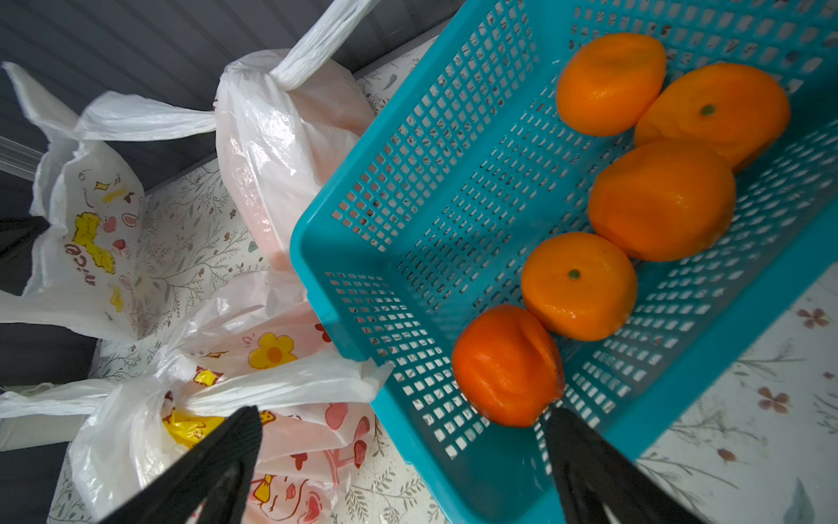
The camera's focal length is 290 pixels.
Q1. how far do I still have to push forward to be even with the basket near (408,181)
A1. Around 9.2 inches to go.

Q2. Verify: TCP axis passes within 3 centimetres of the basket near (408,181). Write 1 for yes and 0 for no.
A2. 1

